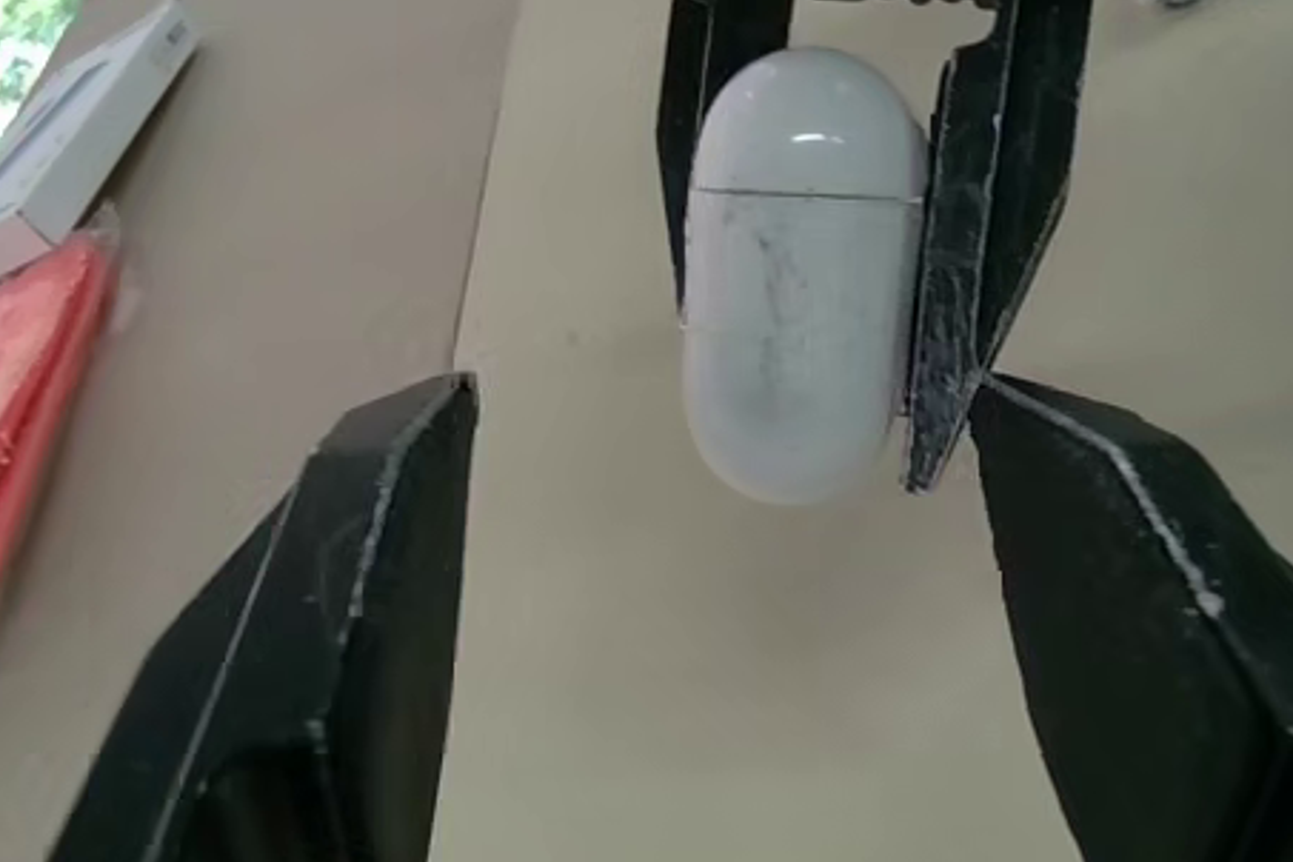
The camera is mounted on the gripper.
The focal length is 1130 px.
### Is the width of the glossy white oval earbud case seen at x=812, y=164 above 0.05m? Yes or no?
no

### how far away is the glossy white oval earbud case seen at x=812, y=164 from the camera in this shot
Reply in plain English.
The range from the camera to the glossy white oval earbud case seen at x=812, y=164 is 11.3cm.

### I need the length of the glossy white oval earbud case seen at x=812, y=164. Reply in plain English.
In real life, the glossy white oval earbud case seen at x=812, y=164 is about 4.8cm long.

